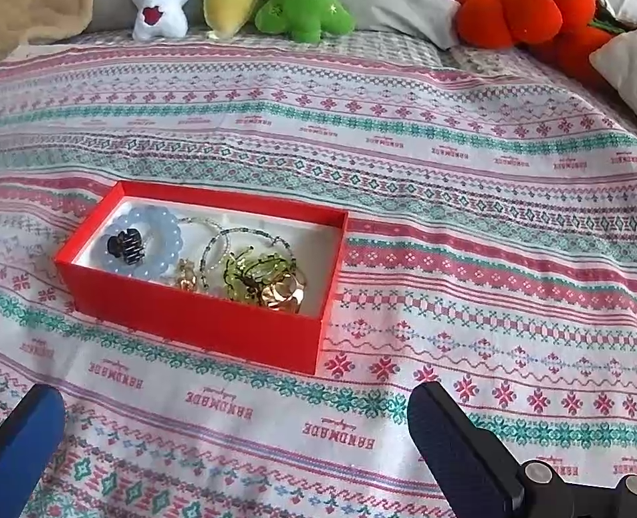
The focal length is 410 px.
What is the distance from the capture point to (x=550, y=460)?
0.20 metres

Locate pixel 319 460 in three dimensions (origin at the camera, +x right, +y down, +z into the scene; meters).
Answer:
(0.004, 0.109, 0.206)

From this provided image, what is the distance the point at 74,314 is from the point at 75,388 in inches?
2.58

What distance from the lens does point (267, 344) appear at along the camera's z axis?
0.23m

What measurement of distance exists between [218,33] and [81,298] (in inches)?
22.21

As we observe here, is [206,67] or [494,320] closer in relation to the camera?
[494,320]

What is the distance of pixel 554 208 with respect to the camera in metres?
0.36

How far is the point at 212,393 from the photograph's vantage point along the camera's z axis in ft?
0.73

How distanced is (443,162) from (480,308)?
0.588ft

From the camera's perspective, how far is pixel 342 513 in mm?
187

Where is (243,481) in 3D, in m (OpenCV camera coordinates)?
(-0.035, 0.118, 0.193)

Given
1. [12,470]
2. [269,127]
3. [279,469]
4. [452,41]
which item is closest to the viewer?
[12,470]

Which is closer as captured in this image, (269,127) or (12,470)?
(12,470)

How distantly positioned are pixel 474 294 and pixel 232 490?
211mm

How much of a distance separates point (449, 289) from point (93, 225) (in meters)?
0.26

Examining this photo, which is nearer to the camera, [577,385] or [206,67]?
[577,385]

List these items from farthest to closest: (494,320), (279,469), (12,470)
1. (494,320)
2. (279,469)
3. (12,470)

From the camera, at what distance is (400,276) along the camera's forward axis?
298mm

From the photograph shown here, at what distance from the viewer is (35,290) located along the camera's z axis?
0.27 metres

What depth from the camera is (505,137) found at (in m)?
0.42

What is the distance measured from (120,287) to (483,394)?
23.4 cm

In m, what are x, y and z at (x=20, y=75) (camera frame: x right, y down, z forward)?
(-0.478, -0.318, 0.503)

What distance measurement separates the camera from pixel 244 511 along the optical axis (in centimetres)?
18.1
